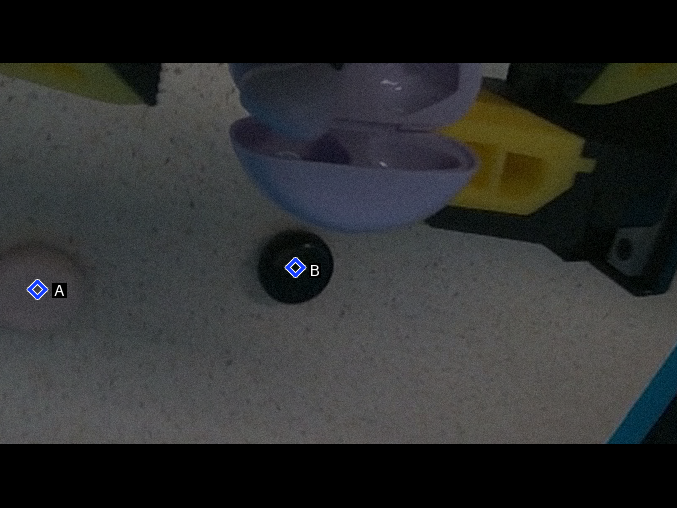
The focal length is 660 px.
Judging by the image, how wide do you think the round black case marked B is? 4.8 centimetres
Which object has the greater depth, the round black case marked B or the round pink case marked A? The round black case
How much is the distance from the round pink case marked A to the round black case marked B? 14.6 centimetres
